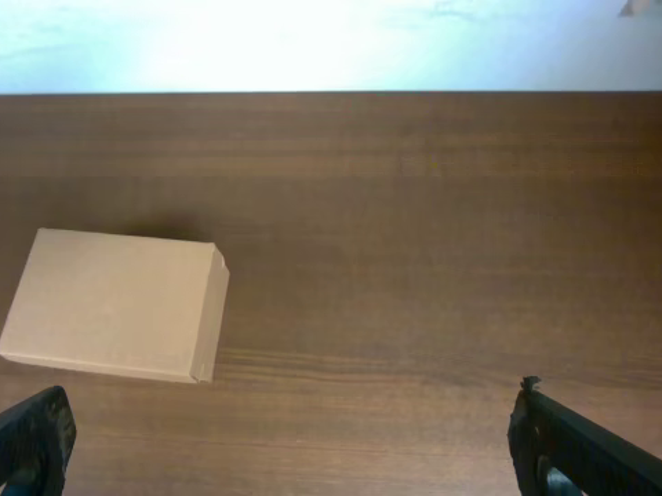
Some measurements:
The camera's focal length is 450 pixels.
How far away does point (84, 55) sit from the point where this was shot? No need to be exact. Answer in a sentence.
From the lens, point (84, 55) is about 59 cm away.
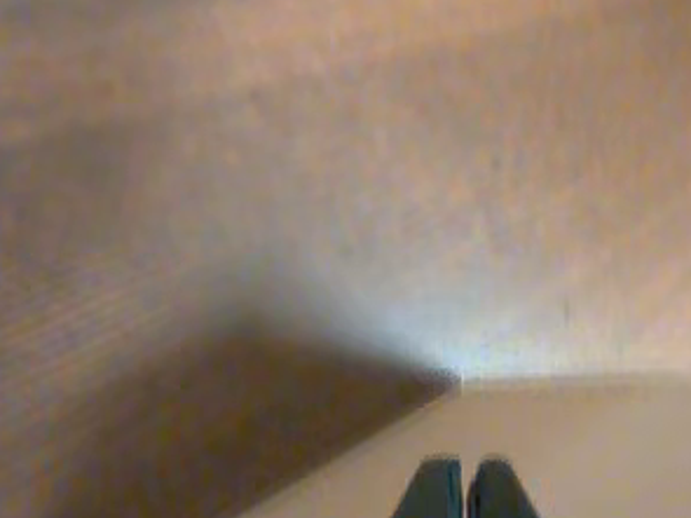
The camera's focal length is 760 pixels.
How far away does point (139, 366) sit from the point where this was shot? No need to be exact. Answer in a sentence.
From the lens, point (139, 366) is about 25 cm away.
